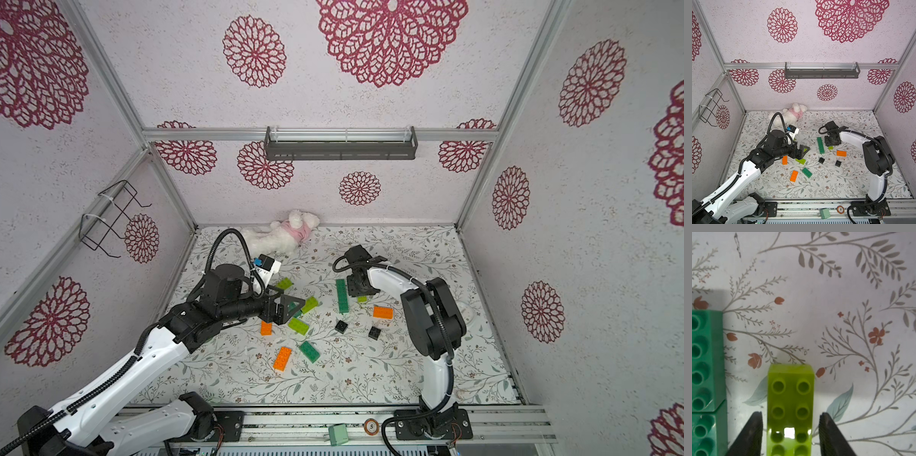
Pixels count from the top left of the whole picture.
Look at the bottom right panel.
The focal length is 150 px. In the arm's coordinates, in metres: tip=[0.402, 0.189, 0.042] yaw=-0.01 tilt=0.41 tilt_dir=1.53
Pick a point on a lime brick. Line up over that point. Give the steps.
Lime brick: pixel (789, 389)
Going straight down, the gripper lands at: (791, 421)
Offset right in the picture ≈ -0.001 m
Offset up in the picture ≈ 0.020 m
Picture right, in the arm's axes = (cos(yaw), sin(yaw)) = (cos(-0.01), sin(-0.01)) = (1.000, -0.010)
Picture up, in the arm's axes = (-sin(yaw), cos(yaw)) = (0.010, 1.000)
Move = offset right × picture right + offset up × picture up = -0.001 × (1.000, -0.010) + 0.020 × (0.010, 1.000) = (-0.001, 0.020) m
New position = tip + move = (0.402, 0.189) + (-0.001, 0.020) = (0.401, 0.209) m
Distance to move = √((-0.001)² + 0.020²) = 0.02002 m
Lined up to begin with (within 0.02 m)? 0.02002 ≥ 0.02, so no
